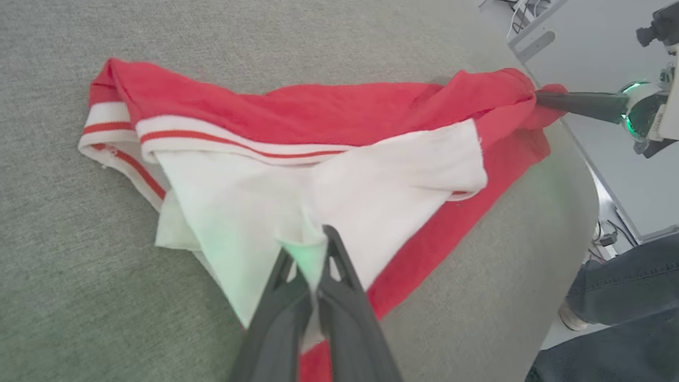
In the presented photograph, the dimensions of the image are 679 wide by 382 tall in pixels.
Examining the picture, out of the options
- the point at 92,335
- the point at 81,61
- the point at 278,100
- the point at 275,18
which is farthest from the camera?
the point at 275,18

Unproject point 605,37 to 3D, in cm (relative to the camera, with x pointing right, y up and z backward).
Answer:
(91.4, 52.7, -122.0)

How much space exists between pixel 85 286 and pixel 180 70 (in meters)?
0.119

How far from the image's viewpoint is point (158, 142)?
12.2 centimetres

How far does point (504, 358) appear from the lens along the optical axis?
254 mm

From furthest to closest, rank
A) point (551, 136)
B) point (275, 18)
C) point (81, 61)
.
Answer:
point (551, 136)
point (275, 18)
point (81, 61)

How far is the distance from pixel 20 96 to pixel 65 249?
0.070 meters

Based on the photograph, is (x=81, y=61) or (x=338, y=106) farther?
(x=338, y=106)

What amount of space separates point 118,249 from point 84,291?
19mm

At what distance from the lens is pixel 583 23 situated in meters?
1.272

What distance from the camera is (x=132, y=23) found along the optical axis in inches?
7.23

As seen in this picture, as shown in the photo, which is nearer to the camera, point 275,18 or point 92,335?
point 92,335

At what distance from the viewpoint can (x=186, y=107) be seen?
0.473ft

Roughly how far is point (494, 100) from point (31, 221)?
35.5cm

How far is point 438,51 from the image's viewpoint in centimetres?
38.0

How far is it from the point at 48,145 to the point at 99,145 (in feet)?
0.064

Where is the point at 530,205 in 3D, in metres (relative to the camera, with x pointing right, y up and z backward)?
(0.197, -0.015, -0.366)

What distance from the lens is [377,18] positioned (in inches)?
13.34

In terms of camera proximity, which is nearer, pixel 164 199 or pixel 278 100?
pixel 164 199

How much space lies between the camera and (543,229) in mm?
369

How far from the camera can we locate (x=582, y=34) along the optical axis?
1.276 meters

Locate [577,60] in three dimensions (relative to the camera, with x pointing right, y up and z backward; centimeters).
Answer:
(86.5, 47.3, -129.7)

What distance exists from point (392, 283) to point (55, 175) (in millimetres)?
174
